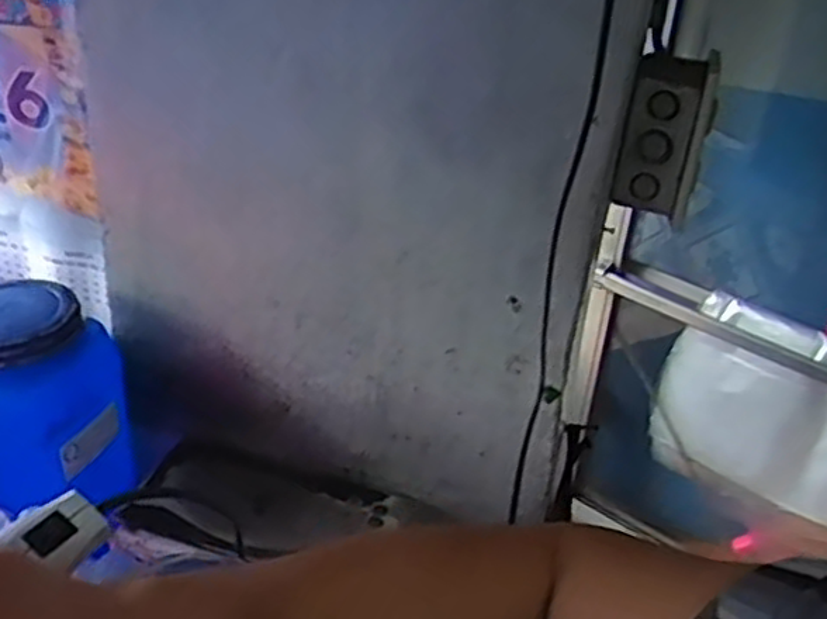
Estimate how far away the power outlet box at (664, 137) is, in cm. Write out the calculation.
Opposite edges: (713, 50), (672, 224)
True size: about 13.0 cm
Apparent size = sqrt((713 - 672)^2 + (224 - 50)^2) = 179 px
Focal length: about 870 px
Distance = focal length * true size / apparent size = 870 * 13.0 / 179 = 63.2 cm
